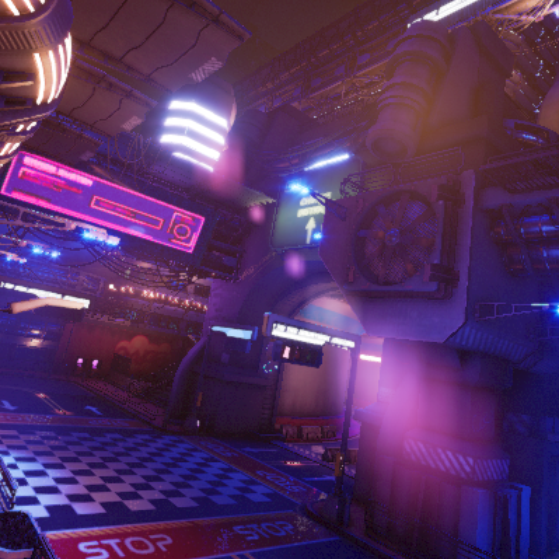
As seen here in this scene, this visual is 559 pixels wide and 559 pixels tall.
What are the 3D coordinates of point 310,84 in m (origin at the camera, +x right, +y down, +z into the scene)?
(4.26, -27.14, 59.72)

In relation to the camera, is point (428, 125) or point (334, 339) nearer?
point (334, 339)

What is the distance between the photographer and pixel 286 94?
63.4 meters

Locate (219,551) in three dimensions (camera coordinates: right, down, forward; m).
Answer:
(-1.85, 8.19, 14.57)

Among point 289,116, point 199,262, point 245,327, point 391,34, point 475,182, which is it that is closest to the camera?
point 475,182

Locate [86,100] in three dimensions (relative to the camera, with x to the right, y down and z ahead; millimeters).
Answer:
(-6341, -5913, 14072)

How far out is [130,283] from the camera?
53119 millimetres

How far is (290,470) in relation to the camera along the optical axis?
26305 mm

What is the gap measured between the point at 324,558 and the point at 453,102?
22.0 metres

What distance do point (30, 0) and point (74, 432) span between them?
25.5 meters

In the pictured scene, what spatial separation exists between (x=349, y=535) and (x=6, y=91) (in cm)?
1784

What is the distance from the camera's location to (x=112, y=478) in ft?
63.1

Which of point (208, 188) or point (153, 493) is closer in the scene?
point (153, 493)

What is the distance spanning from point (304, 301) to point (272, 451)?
1096 cm

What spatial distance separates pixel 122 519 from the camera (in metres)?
15.5

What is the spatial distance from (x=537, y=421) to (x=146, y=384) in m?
35.3

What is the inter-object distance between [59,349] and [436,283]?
142 feet

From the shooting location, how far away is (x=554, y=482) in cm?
1998

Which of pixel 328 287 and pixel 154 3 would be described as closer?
pixel 154 3

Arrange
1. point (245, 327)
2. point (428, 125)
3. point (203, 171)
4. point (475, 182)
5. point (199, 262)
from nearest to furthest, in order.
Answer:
point (475, 182) → point (428, 125) → point (203, 171) → point (245, 327) → point (199, 262)

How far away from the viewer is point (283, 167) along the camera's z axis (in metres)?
31.3

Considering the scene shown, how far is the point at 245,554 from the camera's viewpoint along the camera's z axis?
14734mm

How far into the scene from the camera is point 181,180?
2880cm
